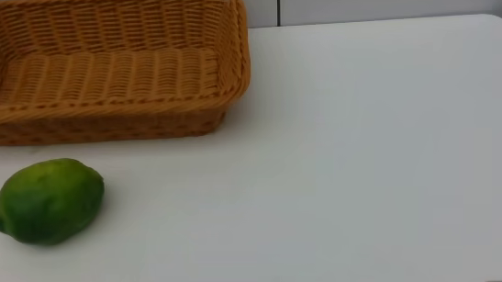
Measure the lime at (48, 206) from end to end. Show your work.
Real size ≈ 7.0 cm
Edges: (40, 244), (59, 159)
Size in the image = √((59 - 40)² + (244 - 159)²) = 87 px
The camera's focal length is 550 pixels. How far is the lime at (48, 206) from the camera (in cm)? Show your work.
Depth = focal length · real size / size in the image = 550 · 7.0 / 87 = 44.3 cm
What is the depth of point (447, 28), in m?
0.652
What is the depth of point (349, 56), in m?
0.626
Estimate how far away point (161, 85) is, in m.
0.603
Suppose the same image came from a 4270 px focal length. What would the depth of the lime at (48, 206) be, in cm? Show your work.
Depth = focal length · real size / size in the image = 4270 · 7.0 / 87 = 343.6 cm
